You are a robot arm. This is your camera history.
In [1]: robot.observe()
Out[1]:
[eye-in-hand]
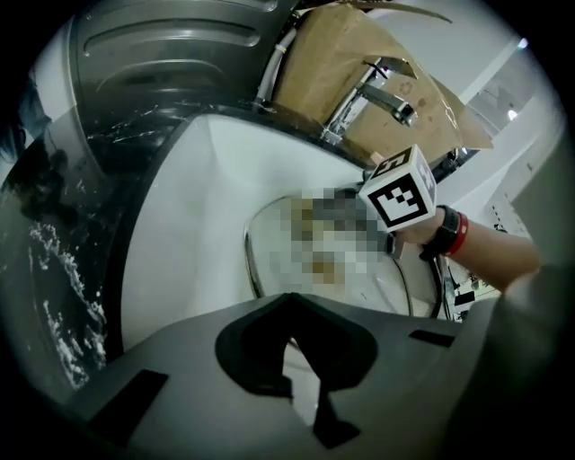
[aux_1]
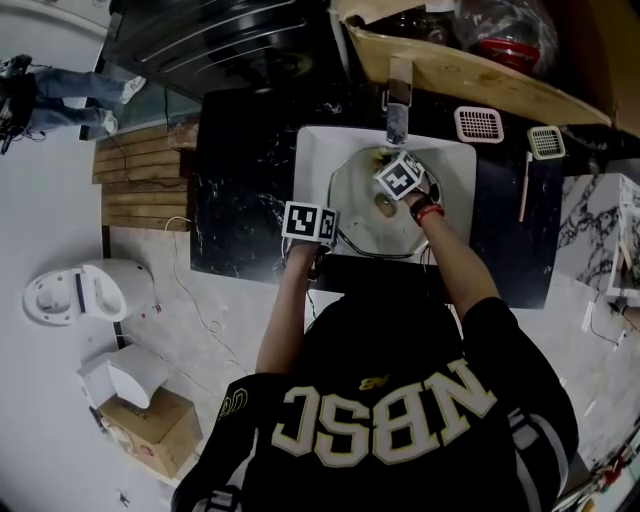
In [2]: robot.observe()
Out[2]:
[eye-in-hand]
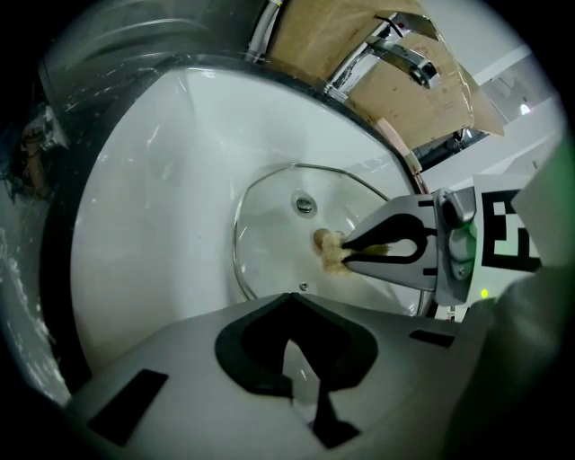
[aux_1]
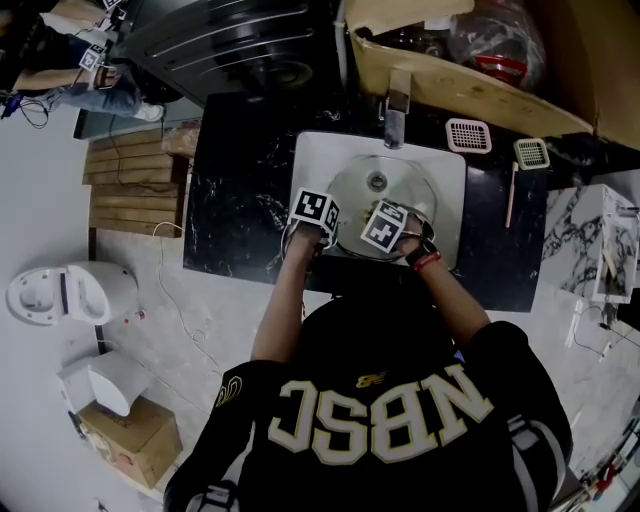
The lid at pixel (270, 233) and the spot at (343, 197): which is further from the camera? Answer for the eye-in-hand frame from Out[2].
Given the lid at pixel (270, 233) and the spot at (343, 197), the farther one from the lens is the spot at (343, 197).
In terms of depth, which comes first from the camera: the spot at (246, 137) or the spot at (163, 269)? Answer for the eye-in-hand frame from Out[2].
Weighing the spot at (246, 137) against the spot at (163, 269) for camera distance, the nearer is the spot at (163, 269).
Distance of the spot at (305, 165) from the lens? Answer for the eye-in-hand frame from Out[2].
Looking through the camera, the spot at (305, 165) is about 25.7 cm away.
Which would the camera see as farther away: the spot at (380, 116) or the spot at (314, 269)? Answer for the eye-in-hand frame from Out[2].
When the spot at (380, 116) and the spot at (314, 269) are compared by camera distance, the farther is the spot at (380, 116).
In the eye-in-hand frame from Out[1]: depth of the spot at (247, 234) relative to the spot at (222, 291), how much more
The depth of the spot at (247, 234) minus the depth of the spot at (222, 291) comes out to 7.9 cm.
